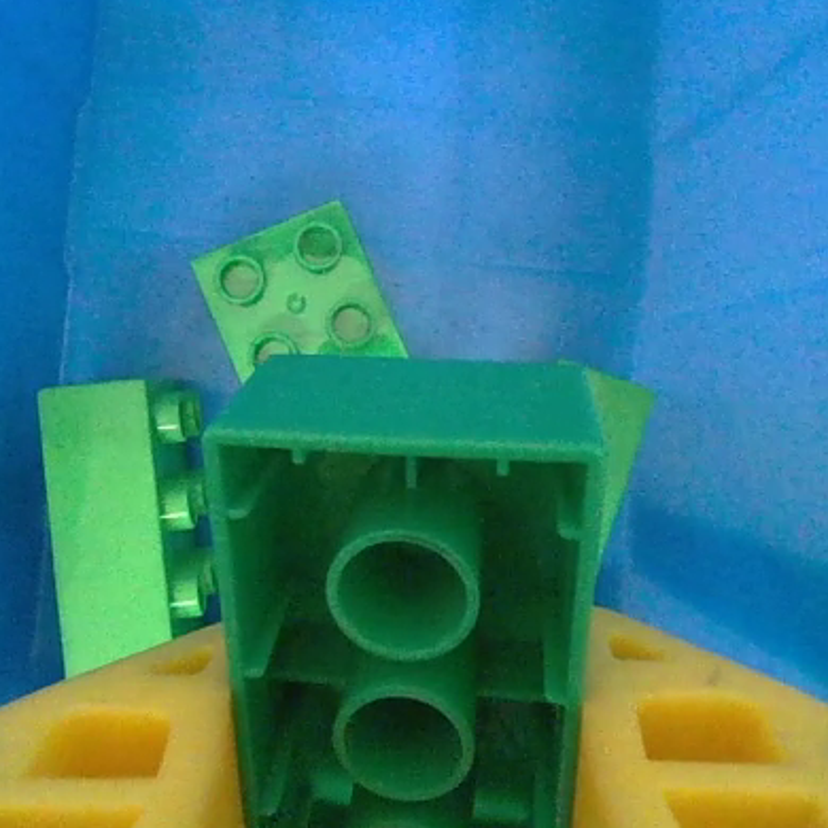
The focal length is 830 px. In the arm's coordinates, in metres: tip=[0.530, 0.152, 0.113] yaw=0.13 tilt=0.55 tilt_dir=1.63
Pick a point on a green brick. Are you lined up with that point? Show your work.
Green brick: at (408, 580)
Spot straight below the gripper: (402, 660)
Offset right in the picture ≈ 0.001 m
Offset up in the picture ≈ 0.012 m
Picture right, in the arm's axes = (cos(yaw), sin(yaw)) = (cos(0.13), sin(0.13)) = (0.992, 0.130)
Picture up, in the arm's axes = (-sin(yaw), cos(yaw)) = (-0.130, 0.992)
Move = offset right × picture right + offset up × picture up = 0.001 × (0.992, 0.130) + 0.012 × (-0.130, 0.992) = (-0.001, 0.012) m
Goal = tip + move = (0.530, 0.152) + (-0.001, 0.012) = (0.529, 0.164) m
Distance to move = √((-0.001)² + 0.012²) = 0.012 m
Lined up (within 0.02 m)? 0.012 < 0.02, so yes
